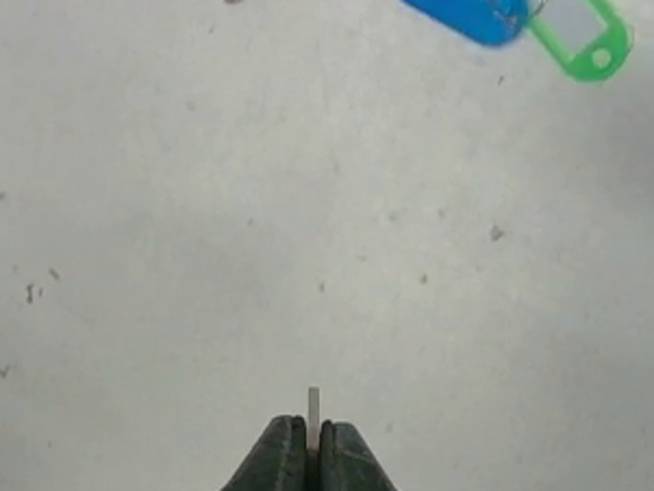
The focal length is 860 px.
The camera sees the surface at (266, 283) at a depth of 333 mm.
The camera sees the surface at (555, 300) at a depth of 300 mm.
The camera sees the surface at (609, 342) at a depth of 297 mm.
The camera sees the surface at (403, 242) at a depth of 313 mm.
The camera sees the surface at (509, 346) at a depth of 309 mm.
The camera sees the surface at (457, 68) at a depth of 295 mm.
